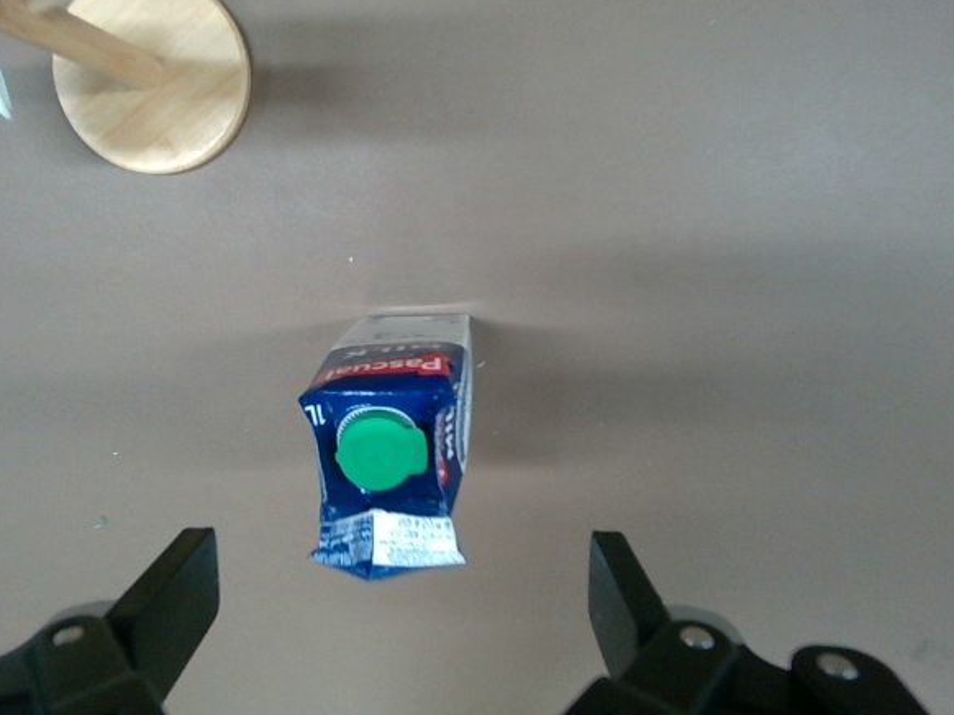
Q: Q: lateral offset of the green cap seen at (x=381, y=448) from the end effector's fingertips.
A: That's 1.4 cm to the left.
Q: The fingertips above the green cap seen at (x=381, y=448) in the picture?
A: No.
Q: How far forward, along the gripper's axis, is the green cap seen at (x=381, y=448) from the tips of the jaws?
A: 8.6 cm along the approach axis.
